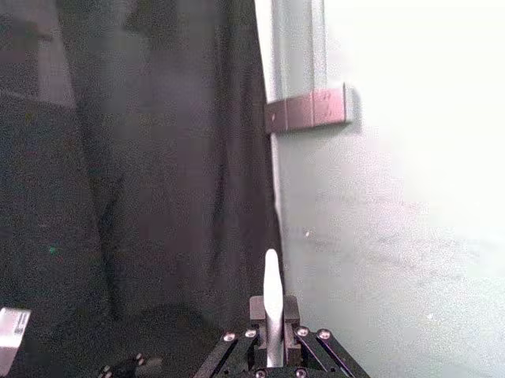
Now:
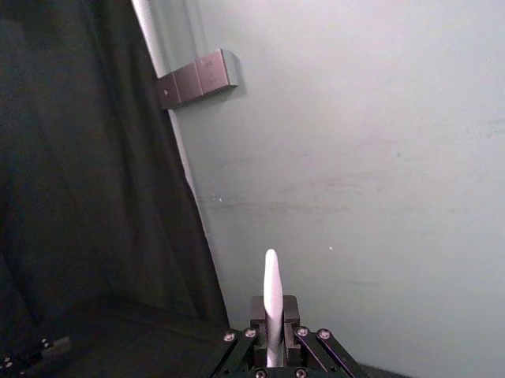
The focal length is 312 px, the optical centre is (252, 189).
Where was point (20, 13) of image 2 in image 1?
[161, 33]
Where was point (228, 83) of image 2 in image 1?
[344, 118]
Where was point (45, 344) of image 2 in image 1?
[140, 361]
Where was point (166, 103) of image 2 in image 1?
[271, 127]
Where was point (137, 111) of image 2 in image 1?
[242, 132]
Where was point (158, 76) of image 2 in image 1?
[268, 101]
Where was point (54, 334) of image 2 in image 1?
[130, 336]
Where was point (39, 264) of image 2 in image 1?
[128, 264]
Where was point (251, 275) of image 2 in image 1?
[325, 320]
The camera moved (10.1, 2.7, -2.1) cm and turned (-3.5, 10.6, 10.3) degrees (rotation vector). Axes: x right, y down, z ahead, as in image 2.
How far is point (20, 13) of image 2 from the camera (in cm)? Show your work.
Match in image 1: (161, 33)
Lens distortion: small
With the camera's turn undone = (161, 33) rotated by (3.5, -10.6, -10.3) degrees = (57, 20)
Parallax in x = 57 - 20 = 37 px
Pixels from centre = 57 - 252 = -195 px
Depth = (focal length · move right - pixels from centre · move ahead) / parallax = (312 · 10.1 - (-195) · (-2.1)) / 37 = (3151.2 - 409.5) / 37 = 2741.7 / 37 = 74.1 cm
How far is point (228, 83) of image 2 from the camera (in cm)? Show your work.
Match in image 1: (344, 118)
Lens distortion: small
With the camera's turn undone = (344, 118) rotated by (3.5, -10.6, -10.3) degrees = (270, 90)
Parallax in x = 270 - 228 = 42 px
Pixels from centre = 270 - 252 = 18 px
Depth = (focal length · move right - pixels from centre · move ahead) / parallax = (312 · 10.1 - 18 · (-2.1)) / 42 = (3151.2 - (-37.8)) / 42 = 3189 / 42 = 75.9 cm
